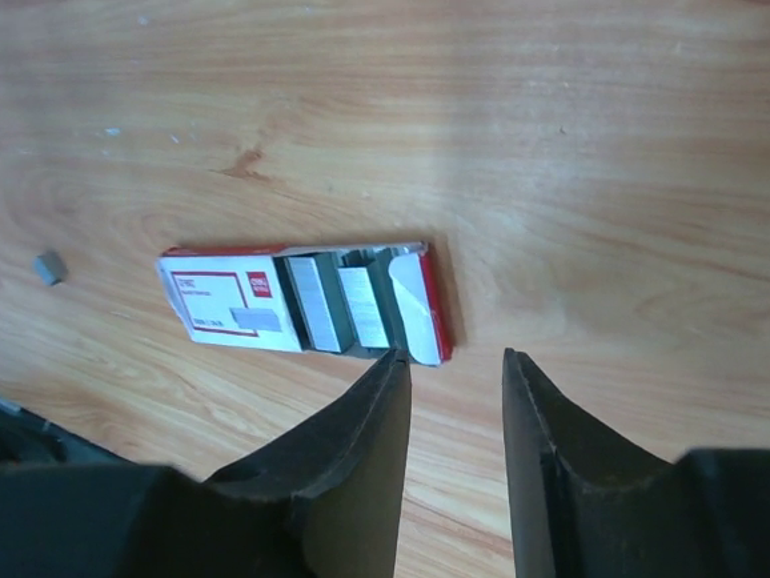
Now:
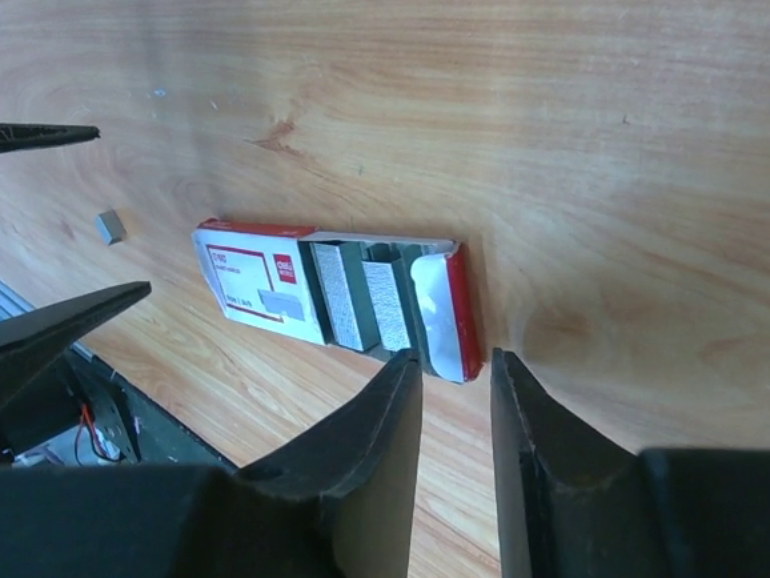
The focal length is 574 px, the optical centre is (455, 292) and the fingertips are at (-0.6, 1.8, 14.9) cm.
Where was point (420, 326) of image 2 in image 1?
[397, 320]
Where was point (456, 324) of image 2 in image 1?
[430, 314]
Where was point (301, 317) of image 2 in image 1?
[278, 328]
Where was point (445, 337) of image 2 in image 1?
[422, 327]
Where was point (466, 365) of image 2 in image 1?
[441, 350]
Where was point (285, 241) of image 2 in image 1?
[259, 259]
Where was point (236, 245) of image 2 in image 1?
[205, 269]
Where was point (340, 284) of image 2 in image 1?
[316, 292]
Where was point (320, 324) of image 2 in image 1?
[297, 332]
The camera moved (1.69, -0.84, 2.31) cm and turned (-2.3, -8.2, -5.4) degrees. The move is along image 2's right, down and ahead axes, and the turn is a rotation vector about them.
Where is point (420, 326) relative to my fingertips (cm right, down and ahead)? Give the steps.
In image 1: (397, 320)
Lens distortion: small
With the camera's turn undone = (397, 320) rotated by (2.3, 8.2, 5.4) degrees = (478, 295)
Shift in x = 478 - 420 = 58 px
Pixels from centre = 478 - 455 = 23 px
Depth = (focal length × move right - pixels from centre × move ahead) / shift = (574 × 1.69 - 23 × 2.31) / 58 = (970.06 - 53.13) / 58 = 916.93 / 58 = 15.8 cm
Right of the camera = (x - centre x) × depth / focal length = (420 - 455) × 15.8 / 574 = -1.0 cm
Down from the camera = (y - centre y) × depth / focal length = (326 - 292) × 15.8 / 574 = 0.9 cm
From the fingertips = (right, down, depth) - fingertips = (-1.0, 0.9, 15.8) - (-0.6, 1.8, 14.9) = (-0.4, -0.9, 0.9) cm
Would the fingertips close on that exact spot? maybe
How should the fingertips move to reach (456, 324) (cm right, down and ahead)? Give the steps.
In image 1: (430, 314)
Lens distortion: small
With the camera's turn undone = (430, 314) rotated by (2.3, 8.2, 5.4) degrees = (511, 292)
Shift in x = 511 - 456 = 55 px
Pixels from centre = 511 - 455 = 56 px
Depth = (focal length × move right - pixels from centre × move ahead) / shift = (574 × 1.69 - 56 × 2.31) / 55 = (970.06 - 129.36) / 55 = 840.7 / 55 = 15.3 cm
Right of the camera = (x - centre x) × depth / focal length = (456 - 455) × 15.3 / 574 = 0.0 cm
Down from the camera = (y - centre y) × depth / focal length = (324 - 292) × 15.3 / 574 = 0.9 cm
From the fingertips = (right, down, depth) - fingertips = (0.0, 0.9, 15.3) - (-0.6, 1.8, 14.9) = (0.6, -0.9, 0.4) cm
Would the fingertips close on that exact spot? maybe
